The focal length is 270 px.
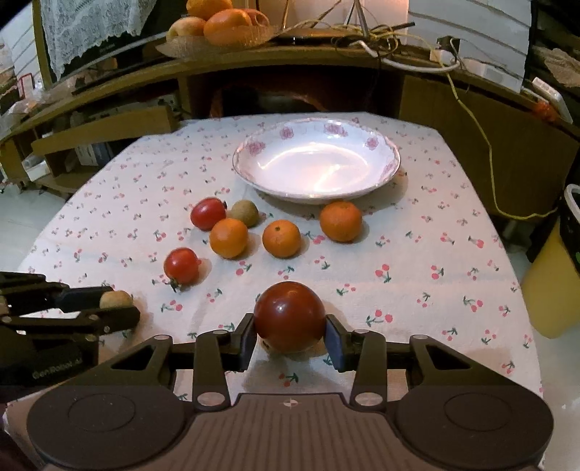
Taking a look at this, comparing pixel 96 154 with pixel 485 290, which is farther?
pixel 96 154

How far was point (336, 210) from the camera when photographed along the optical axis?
214 mm

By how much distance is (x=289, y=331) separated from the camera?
12.5cm

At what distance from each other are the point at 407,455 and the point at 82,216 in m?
0.402

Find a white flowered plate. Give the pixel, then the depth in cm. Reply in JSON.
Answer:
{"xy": [254, 148], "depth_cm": 30.7}

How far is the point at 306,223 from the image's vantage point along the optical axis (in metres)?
0.246

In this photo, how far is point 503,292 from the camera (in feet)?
0.569

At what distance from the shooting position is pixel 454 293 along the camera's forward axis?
0.592 feet

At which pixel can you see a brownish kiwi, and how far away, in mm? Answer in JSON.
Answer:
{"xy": [245, 213], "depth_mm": 240}

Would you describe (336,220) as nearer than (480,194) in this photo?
Yes

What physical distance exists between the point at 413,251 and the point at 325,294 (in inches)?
3.41

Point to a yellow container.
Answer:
[550, 290]

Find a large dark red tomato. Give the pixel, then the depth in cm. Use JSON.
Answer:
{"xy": [289, 315], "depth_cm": 12.5}

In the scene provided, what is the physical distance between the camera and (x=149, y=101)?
437mm

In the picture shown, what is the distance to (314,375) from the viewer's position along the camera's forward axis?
0.154 m

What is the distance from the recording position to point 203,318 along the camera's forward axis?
7.33 inches

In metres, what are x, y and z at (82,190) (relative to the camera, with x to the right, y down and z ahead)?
(-0.338, -0.105, 0.327)

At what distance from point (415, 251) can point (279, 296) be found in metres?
0.141

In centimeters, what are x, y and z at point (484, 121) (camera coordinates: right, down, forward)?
(34.1, -23.7, 34.0)

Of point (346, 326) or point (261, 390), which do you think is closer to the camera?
point (261, 390)

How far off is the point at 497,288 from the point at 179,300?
0.263 m
